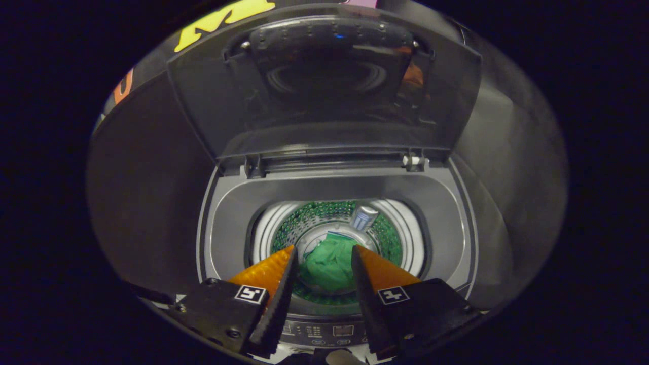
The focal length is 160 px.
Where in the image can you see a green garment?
(329, 266)

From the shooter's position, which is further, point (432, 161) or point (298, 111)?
point (432, 161)

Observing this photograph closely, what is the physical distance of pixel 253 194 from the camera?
0.22 metres

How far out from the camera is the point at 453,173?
193 millimetres

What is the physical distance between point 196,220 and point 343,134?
281mm

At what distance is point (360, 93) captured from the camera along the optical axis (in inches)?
5.76

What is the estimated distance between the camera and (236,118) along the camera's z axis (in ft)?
0.54

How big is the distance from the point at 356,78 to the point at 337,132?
80 mm

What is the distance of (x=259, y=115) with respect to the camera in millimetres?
166

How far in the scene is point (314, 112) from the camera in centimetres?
16.9

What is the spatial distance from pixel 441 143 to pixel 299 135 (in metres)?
0.20

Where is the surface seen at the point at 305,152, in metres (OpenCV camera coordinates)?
(-0.030, -0.048, 0.204)

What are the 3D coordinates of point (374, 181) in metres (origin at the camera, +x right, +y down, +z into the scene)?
(0.059, -0.004, 0.209)

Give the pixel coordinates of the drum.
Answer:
[390,238]

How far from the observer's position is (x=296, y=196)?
0.753ft

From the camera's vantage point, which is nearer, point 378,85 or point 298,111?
point 378,85

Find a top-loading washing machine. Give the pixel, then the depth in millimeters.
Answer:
[228,223], 200 millimeters

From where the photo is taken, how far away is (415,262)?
0.19 meters

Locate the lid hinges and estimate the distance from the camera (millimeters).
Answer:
(415, 161), 201 millimeters

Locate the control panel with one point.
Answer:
[327, 332]

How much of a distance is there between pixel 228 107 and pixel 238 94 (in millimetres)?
25

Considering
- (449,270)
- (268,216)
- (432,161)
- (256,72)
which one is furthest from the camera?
(268,216)
